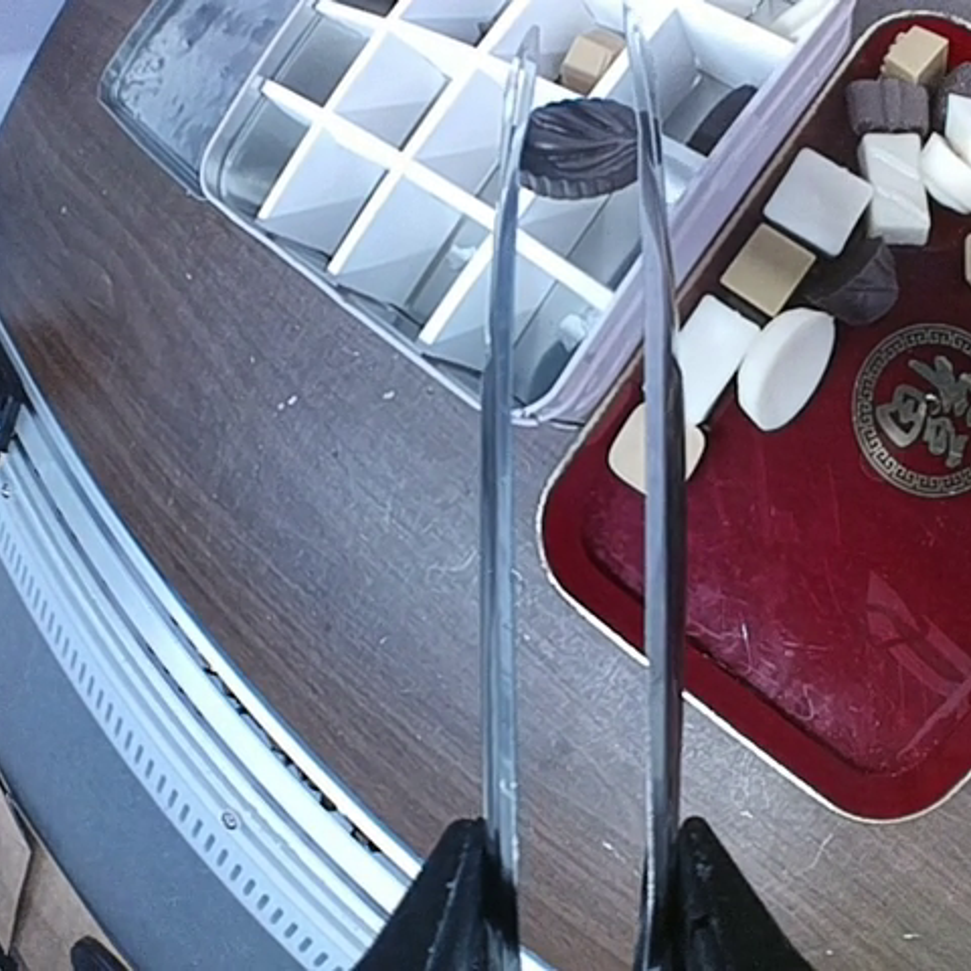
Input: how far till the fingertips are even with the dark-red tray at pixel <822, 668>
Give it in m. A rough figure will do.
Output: 0.11 metres.
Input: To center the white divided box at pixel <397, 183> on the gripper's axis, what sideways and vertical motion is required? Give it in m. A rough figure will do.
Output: Left: 0.06 metres; up: 0.09 metres.
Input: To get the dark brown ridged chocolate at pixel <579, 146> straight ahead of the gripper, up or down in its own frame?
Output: Up.
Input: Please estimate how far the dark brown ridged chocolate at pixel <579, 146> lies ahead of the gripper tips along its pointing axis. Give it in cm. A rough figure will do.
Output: 10 centimetres.
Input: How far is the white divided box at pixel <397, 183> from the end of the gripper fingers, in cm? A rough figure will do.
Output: 19 centimetres.
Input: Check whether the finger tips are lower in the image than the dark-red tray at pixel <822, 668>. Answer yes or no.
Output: Yes.
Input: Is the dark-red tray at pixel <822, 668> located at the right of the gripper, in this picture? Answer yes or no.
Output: Yes.
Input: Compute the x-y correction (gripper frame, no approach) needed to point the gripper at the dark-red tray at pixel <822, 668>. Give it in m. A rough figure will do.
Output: Right: 0.08 metres; down: 0.05 metres.
